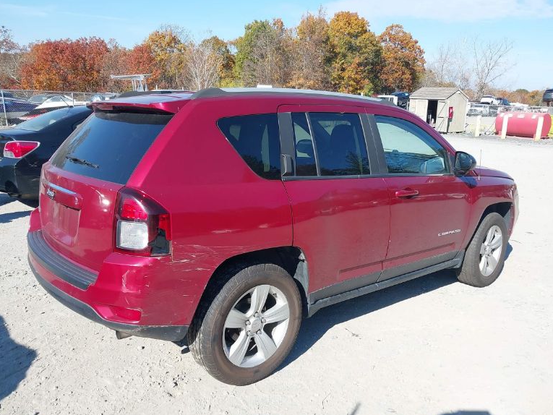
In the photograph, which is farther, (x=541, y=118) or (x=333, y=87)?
(x=333, y=87)

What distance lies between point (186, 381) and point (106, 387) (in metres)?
0.52

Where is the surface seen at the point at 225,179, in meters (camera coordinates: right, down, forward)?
(-0.32, -0.17, 2.96)

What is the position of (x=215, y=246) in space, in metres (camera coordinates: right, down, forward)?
(-0.37, 0.24, 2.87)

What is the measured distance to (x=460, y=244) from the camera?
471 centimetres

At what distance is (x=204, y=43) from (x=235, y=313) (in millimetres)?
33232

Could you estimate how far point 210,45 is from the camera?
3381 centimetres

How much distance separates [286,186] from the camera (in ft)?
10.6

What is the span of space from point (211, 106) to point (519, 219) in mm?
6896

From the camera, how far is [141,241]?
2.69m

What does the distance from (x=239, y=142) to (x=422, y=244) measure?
6.85 ft

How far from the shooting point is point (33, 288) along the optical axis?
455cm

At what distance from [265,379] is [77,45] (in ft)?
142

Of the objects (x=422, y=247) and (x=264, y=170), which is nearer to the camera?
(x=264, y=170)

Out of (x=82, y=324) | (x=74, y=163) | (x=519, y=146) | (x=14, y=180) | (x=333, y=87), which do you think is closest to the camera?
(x=74, y=163)

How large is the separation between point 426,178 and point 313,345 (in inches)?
69.7

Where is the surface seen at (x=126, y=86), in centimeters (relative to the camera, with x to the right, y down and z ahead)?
(-1317, -1060, 4160)

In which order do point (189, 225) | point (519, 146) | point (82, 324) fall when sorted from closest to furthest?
point (189, 225)
point (82, 324)
point (519, 146)

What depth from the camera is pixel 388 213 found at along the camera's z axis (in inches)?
152

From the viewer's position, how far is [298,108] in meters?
3.49

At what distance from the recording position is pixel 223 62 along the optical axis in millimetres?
50913

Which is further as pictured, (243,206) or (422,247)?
(422,247)

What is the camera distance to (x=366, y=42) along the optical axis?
50.1m
